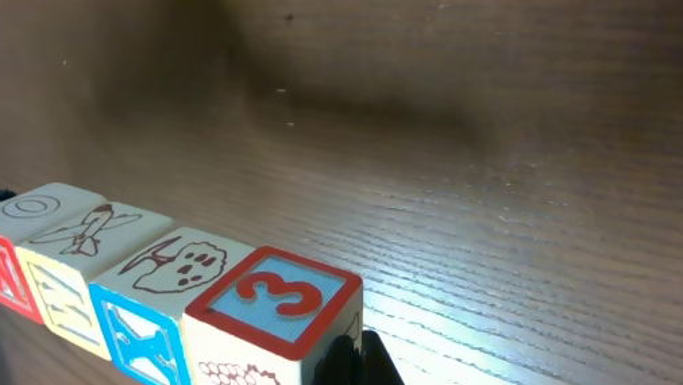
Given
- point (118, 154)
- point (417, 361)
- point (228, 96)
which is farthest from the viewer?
point (118, 154)

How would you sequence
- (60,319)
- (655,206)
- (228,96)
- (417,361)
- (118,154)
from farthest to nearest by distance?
(118,154) > (228,96) > (417,361) > (655,206) > (60,319)

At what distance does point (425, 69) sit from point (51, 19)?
0.849ft

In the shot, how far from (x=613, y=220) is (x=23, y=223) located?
0.200 meters

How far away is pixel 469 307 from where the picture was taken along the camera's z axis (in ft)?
0.612

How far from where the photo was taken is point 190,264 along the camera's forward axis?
11.1 cm

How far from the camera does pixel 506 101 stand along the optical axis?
6.95 inches

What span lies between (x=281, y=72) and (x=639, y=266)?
0.578 feet

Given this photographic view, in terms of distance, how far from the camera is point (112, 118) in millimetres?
274

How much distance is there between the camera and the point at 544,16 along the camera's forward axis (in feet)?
0.557

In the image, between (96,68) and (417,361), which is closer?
(417,361)

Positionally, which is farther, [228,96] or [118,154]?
[118,154]

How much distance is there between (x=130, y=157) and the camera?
10.61 inches

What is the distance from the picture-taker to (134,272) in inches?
4.30

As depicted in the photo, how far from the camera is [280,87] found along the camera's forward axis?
22.1cm

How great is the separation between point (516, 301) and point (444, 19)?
0.121 m

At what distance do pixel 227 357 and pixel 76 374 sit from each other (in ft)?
0.942

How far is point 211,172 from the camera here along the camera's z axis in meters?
0.243

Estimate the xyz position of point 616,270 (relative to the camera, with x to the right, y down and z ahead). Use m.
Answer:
(0.104, 0.030, 0.163)

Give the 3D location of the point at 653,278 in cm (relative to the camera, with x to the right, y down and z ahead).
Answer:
(11.5, 3.2, 15.8)

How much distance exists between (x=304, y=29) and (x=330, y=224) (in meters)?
0.095

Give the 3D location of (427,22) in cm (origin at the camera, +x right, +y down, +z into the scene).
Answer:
(3.7, -7.2, 18.9)

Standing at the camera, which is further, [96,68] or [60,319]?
[96,68]
